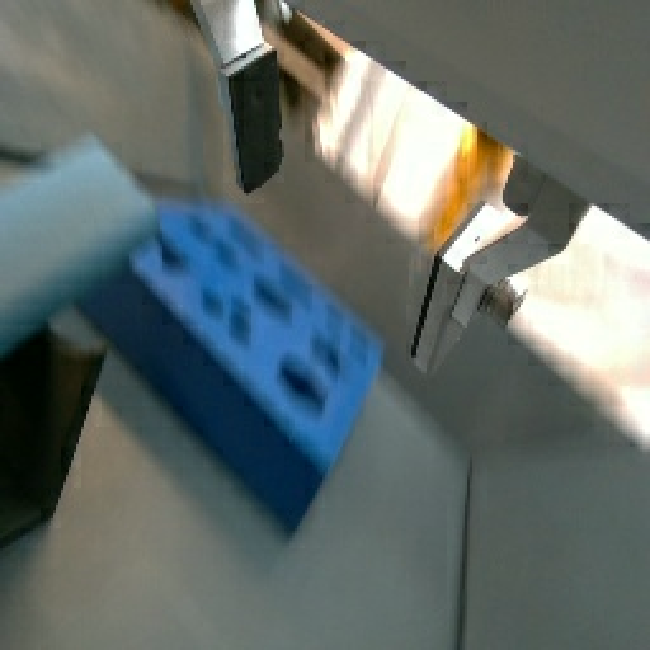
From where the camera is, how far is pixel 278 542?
25.0cm

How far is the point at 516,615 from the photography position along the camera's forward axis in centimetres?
28.1

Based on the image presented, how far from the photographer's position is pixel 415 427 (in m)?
0.497

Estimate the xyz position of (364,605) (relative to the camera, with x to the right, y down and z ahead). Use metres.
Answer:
(0.031, 0.137, 0.256)

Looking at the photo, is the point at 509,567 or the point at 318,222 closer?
the point at 509,567

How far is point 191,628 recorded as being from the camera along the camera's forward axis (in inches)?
7.31

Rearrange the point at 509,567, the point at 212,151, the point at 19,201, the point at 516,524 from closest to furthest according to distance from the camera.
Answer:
the point at 19,201
the point at 509,567
the point at 516,524
the point at 212,151

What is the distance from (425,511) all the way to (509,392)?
0.197 m

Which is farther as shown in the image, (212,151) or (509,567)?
(212,151)

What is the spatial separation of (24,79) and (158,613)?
409mm

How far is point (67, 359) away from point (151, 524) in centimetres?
8.6

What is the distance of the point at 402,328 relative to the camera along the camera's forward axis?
536mm

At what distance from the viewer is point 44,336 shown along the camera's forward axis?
0.532 feet

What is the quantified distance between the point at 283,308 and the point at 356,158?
318 millimetres

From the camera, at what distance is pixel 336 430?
275 millimetres

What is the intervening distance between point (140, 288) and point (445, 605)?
28.5 cm

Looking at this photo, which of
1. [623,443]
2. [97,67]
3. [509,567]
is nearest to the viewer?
[509,567]

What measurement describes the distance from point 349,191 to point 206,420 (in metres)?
0.374

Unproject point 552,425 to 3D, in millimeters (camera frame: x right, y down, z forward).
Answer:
(288, 92, 481)

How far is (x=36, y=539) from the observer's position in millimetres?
173

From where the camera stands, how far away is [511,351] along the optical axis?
1.638 ft

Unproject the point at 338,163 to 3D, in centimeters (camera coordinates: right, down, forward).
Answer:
(3.1, -17.4, 56.9)

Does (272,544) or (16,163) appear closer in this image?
(272,544)
